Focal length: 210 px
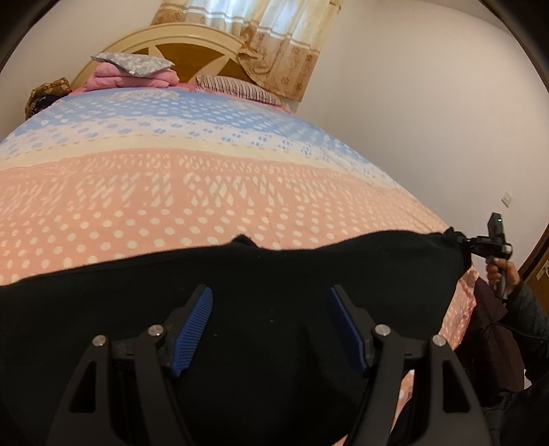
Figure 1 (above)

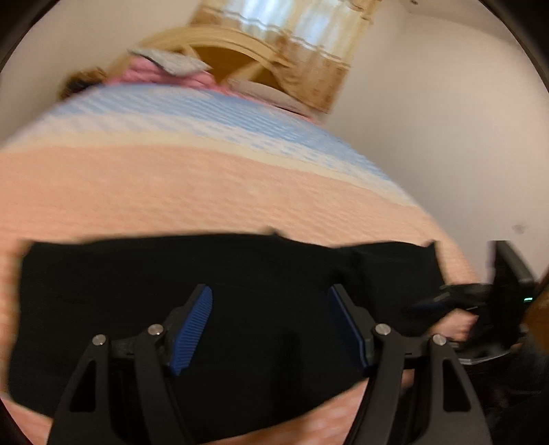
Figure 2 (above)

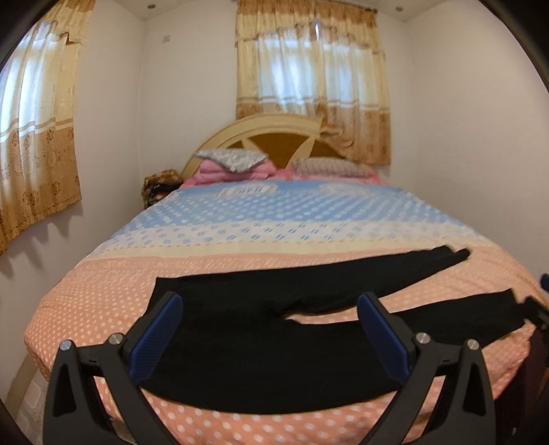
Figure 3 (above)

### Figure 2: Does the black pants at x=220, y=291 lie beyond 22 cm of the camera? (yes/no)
no

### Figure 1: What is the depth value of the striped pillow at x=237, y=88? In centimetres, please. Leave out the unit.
120.8

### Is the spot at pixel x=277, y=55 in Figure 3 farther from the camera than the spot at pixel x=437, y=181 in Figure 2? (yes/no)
yes

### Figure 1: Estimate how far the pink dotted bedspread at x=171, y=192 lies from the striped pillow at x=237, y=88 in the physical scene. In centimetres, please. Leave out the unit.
138.2

